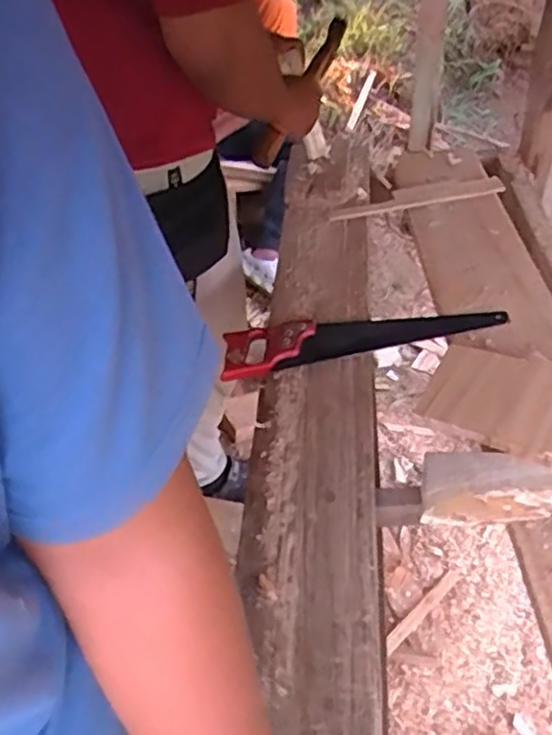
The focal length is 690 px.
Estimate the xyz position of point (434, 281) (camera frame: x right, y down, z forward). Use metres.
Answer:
(0.247, -0.133, 1.064)

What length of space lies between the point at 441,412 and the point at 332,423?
13.9 centimetres

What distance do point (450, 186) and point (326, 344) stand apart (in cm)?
48.0

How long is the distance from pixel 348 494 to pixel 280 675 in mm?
223

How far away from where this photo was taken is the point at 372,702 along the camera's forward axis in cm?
61.7

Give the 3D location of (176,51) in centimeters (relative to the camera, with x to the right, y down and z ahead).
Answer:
(-11.8, -37.8, 85.3)

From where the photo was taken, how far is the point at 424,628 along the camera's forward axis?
1.317 m

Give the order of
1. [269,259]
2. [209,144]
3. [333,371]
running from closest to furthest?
1. [333,371]
2. [209,144]
3. [269,259]

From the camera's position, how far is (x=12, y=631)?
1.038 ft

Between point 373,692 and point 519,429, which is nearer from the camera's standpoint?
point 373,692

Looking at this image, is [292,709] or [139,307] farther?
[292,709]

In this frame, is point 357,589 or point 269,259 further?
point 269,259

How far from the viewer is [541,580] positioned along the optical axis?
69.2cm

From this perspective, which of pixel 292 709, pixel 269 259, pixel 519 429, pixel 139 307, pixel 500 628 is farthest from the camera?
pixel 269 259

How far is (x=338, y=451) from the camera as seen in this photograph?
841 millimetres

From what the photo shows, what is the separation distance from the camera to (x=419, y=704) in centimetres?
123.2

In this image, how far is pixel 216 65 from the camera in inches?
33.64

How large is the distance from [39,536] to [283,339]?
0.679 metres

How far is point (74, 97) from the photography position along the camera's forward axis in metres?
0.233

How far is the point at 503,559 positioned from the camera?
1514 mm

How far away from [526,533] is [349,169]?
82.4cm

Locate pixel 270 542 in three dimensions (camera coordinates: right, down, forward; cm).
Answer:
(-0.6, 19.5, 75.9)

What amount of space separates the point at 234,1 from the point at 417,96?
6.846ft
